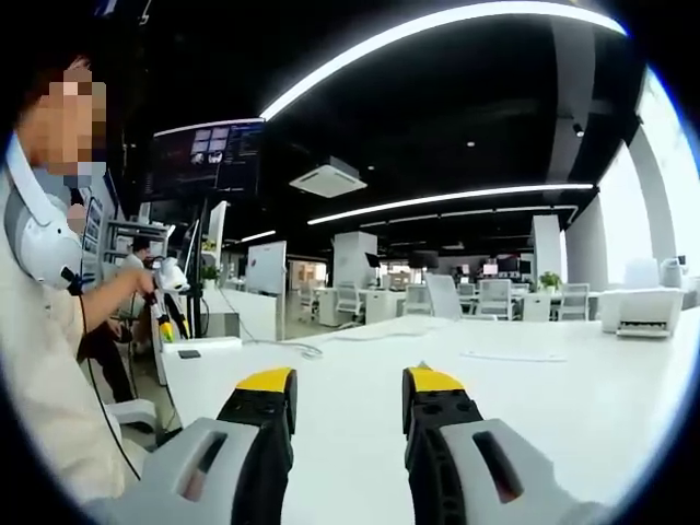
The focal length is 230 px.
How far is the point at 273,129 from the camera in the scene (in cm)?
241.7

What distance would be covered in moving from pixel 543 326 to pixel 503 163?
10.201 feet

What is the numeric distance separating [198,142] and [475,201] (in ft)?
15.732

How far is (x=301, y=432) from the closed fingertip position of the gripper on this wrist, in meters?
0.180

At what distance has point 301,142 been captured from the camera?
2734 mm

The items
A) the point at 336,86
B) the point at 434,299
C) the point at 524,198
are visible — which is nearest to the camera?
the point at 434,299

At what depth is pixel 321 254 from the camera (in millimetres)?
5072

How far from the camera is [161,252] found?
3356mm

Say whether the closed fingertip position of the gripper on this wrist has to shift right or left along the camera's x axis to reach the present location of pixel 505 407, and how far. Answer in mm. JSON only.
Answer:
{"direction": "right", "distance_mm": 218}

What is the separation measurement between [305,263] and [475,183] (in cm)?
382.8

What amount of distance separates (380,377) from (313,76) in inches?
81.94

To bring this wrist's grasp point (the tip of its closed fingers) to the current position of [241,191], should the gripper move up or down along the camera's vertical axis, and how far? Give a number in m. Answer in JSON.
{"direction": "up", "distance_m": 0.347}

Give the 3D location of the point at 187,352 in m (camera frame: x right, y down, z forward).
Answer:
(-0.370, 0.199, 0.404)

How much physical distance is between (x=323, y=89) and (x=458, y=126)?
161.1cm

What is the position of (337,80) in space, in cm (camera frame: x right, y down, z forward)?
(-11.6, -179.4, 169.7)

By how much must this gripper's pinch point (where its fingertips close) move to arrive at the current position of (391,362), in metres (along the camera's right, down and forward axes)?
(0.084, 0.167, 0.365)

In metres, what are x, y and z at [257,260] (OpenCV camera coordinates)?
(-1.197, -0.064, 2.846)

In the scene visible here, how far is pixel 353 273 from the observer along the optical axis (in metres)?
4.866

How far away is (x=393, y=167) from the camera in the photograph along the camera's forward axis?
3.338 metres

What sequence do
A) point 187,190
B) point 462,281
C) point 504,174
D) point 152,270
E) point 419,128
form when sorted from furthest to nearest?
point 462,281
point 504,174
point 419,128
point 187,190
point 152,270

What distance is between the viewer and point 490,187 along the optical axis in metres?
3.303

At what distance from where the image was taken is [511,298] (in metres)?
2.502

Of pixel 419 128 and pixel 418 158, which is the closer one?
pixel 419 128

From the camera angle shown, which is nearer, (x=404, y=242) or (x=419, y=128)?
(x=419, y=128)

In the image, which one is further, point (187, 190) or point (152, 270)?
point (187, 190)

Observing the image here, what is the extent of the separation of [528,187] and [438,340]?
391.9cm

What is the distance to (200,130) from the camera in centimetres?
72.5
